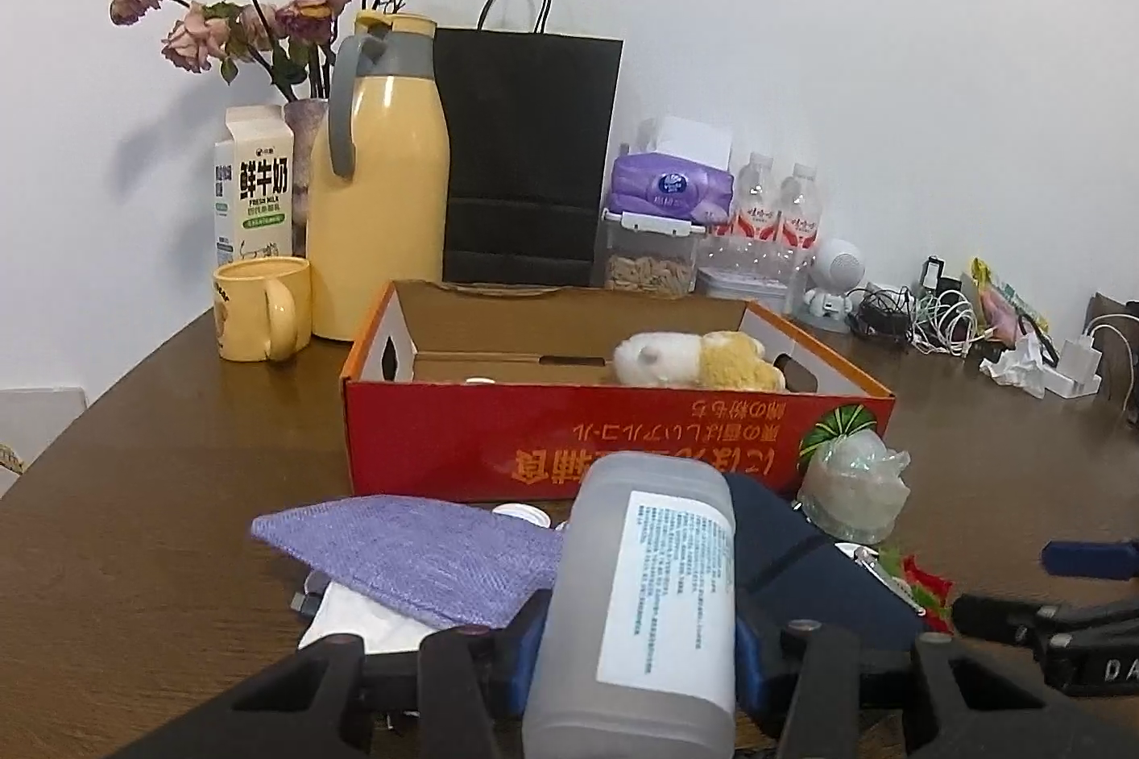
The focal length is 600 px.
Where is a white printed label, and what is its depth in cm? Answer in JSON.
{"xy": [668, 628], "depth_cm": 11.2}
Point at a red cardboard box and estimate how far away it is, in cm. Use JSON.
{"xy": [427, 433], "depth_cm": 28.5}
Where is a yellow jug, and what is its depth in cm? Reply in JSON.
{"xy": [378, 181], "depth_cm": 44.5}
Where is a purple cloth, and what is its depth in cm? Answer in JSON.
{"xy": [441, 563], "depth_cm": 21.6}
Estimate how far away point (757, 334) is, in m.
0.525
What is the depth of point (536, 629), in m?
0.117
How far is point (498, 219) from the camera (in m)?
0.621
